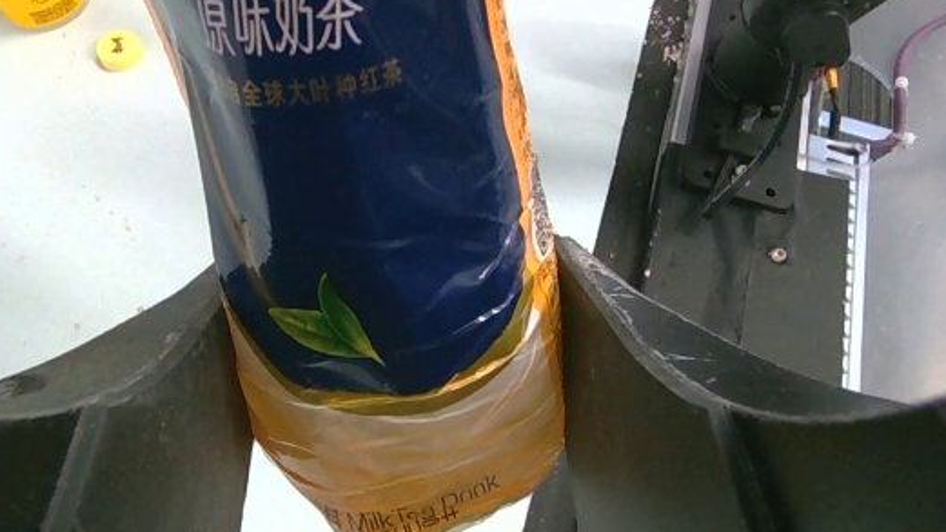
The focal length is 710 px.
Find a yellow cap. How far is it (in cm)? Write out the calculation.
Location: (118, 49)
Opposite edges: (97, 51), (142, 51)
Size in the image = 142 - 97 = 45 px
Real size ≈ 3.2 cm
Depth = focal length × real size / size in the image = 710 × 3.2 / 45 = 50.5 cm
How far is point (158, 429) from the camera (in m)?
0.09
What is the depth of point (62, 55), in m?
0.52
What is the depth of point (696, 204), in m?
0.45
